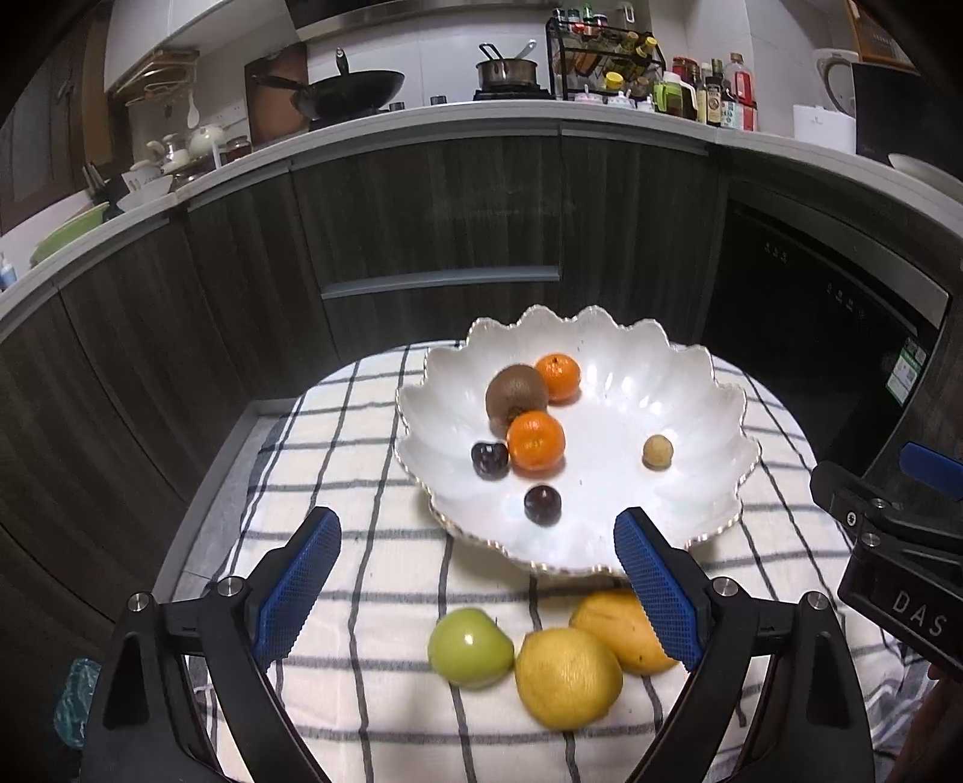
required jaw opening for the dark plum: 1 inch.
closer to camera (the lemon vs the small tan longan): The lemon.
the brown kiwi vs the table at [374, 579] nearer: The table.
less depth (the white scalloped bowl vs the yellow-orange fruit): The yellow-orange fruit.
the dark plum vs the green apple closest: The green apple.
